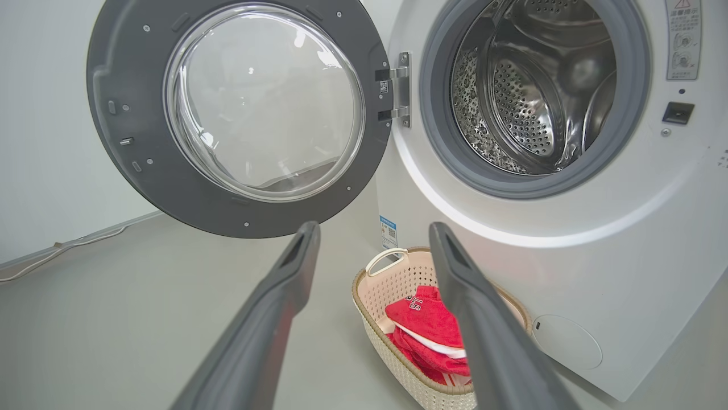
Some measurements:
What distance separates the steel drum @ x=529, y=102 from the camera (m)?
0.641
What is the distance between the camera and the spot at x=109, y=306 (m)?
0.762
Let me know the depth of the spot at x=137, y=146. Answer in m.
0.380
